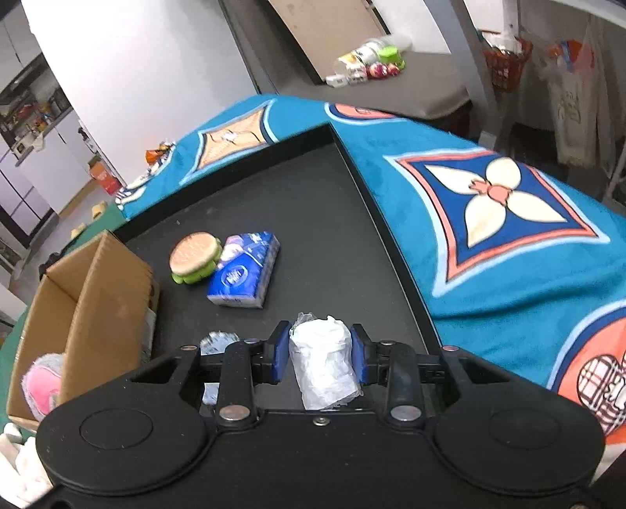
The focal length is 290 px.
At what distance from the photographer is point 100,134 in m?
1.021

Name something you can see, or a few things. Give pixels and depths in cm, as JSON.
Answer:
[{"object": "blue tissue pack", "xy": [245, 280], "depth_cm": 24.2}, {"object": "black tray", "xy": [313, 219], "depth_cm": 29.2}, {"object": "burger plush", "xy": [194, 257], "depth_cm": 27.0}, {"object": "blue patterned blanket", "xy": [508, 219], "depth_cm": 22.7}]

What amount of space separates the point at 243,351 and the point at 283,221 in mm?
224

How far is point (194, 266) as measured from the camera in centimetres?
26.6

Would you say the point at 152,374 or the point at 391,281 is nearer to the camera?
the point at 152,374

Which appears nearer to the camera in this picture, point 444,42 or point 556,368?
point 556,368

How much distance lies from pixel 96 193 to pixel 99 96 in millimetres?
1211

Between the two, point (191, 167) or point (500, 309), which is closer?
point (500, 309)

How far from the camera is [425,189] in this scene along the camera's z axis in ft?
0.886

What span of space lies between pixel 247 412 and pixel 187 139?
2.095 ft

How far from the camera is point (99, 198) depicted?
5.643 feet

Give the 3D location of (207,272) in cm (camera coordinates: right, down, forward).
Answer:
(-11.3, 1.4, 27.7)

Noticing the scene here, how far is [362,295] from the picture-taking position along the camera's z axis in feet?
0.747

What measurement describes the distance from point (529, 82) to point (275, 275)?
0.716 metres

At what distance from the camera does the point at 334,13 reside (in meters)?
0.604

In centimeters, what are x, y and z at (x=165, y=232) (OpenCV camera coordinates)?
(-22.0, -3.7, 37.1)

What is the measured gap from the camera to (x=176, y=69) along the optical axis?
1.118 meters

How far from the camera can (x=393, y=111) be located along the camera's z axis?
16.72 inches
